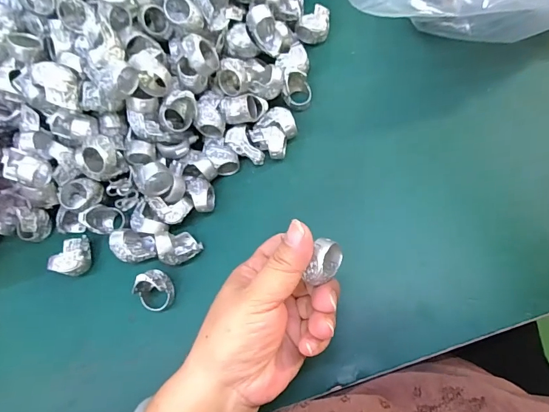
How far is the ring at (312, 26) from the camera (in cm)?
36.0
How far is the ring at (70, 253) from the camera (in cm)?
32.2
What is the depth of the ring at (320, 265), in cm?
23.5
